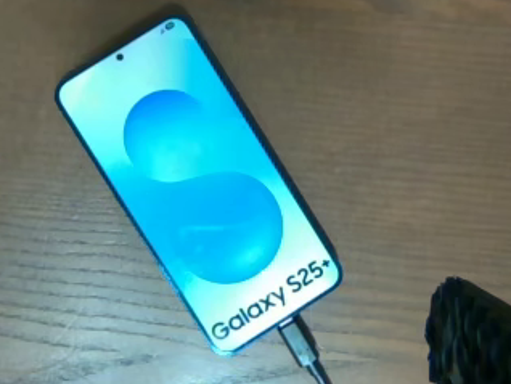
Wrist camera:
Q1. Estimate the distance from the camera to the phone at column 159, row 118. In centimeters, please. A rough figure will do.
A1. About 25 centimeters.

Q2. Set the gripper width for the phone at column 159, row 118: how wide is it? In centimeters, please. A rough figure will do.
A2. About 7 centimeters.

Q3. How long is the phone at column 159, row 118 from one end to the other? In centimeters, please. A rough figure will do.
A3. About 16 centimeters.

